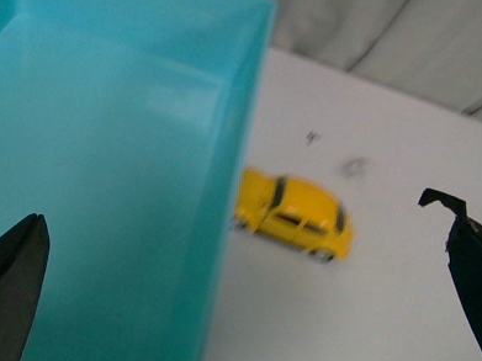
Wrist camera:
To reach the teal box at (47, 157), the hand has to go left.
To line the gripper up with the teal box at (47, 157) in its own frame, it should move 12 cm to the left and 15 cm down.
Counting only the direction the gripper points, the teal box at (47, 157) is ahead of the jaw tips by 23 cm.
